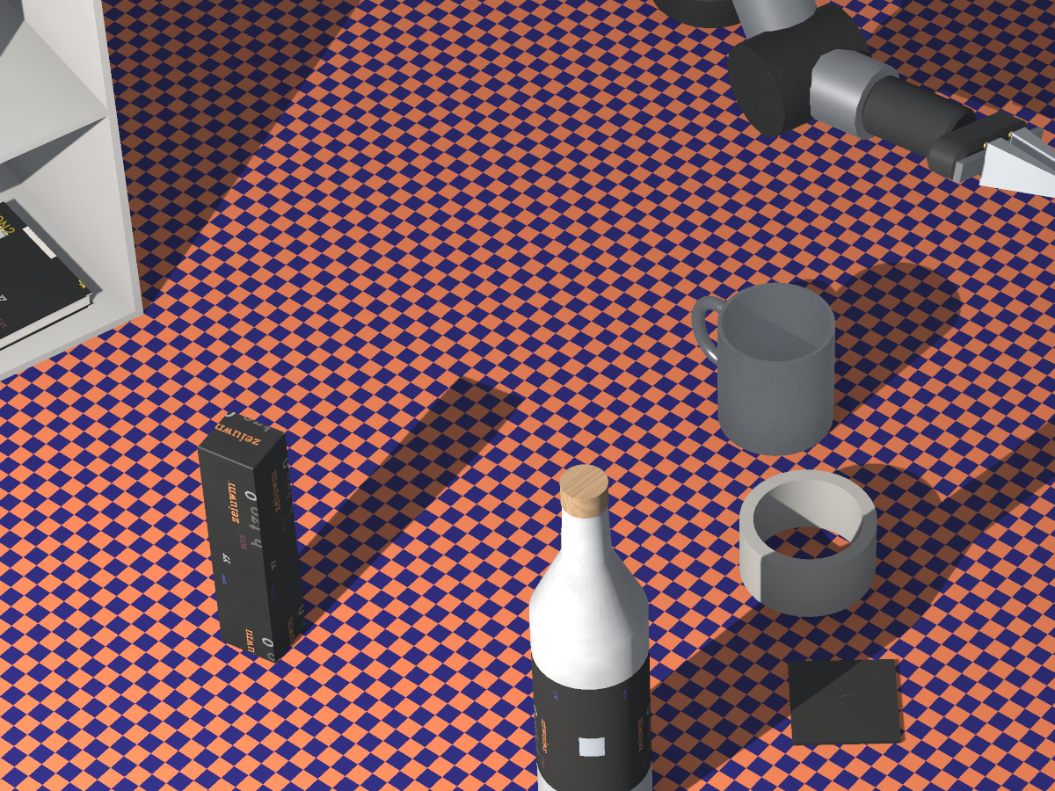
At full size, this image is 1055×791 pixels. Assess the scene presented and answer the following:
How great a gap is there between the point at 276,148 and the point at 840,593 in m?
0.65

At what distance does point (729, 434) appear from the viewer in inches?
122.44

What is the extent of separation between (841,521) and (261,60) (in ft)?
2.25

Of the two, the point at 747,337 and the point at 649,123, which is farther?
the point at 649,123

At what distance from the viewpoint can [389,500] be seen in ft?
10.11

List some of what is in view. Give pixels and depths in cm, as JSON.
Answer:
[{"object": "bottle", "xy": [590, 654], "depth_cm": 272.6}, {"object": "tile", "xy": [843, 702], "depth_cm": 292.8}]

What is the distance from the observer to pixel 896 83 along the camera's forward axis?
316.0 cm

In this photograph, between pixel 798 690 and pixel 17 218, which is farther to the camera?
pixel 17 218

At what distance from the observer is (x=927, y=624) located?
2980mm

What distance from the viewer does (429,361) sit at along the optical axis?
3.18m

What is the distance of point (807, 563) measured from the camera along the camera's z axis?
116.49 inches

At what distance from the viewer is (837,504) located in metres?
3.02

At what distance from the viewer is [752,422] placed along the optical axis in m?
3.08

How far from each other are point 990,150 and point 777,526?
31.5 centimetres

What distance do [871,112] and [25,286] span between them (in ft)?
2.10

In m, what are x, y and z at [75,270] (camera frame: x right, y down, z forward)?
(-0.340, -0.094, 3.254)

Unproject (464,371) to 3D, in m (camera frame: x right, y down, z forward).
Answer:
(-0.046, -0.018, 3.172)

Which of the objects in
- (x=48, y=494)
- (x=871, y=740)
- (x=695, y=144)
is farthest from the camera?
(x=695, y=144)
